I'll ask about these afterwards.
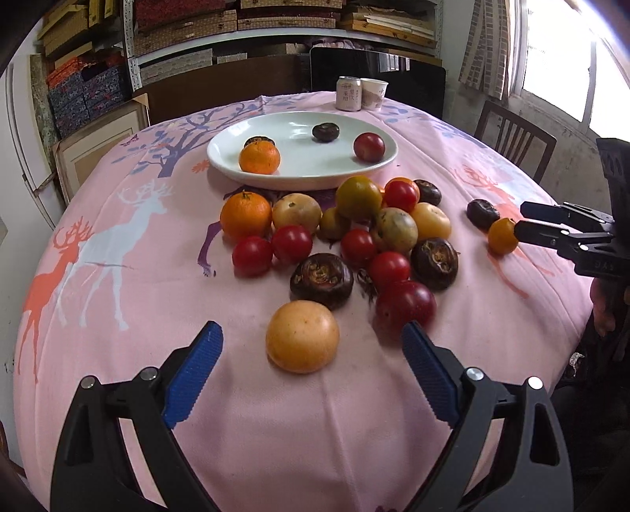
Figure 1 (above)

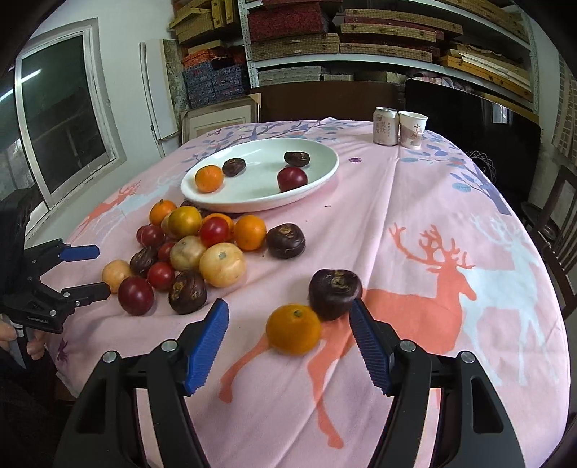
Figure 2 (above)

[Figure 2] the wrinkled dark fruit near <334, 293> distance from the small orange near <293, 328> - 1.8 in
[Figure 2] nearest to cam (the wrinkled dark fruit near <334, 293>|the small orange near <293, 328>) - The small orange
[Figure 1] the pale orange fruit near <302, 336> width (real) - 1.6 in
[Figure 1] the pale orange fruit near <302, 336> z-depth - 4.8 in
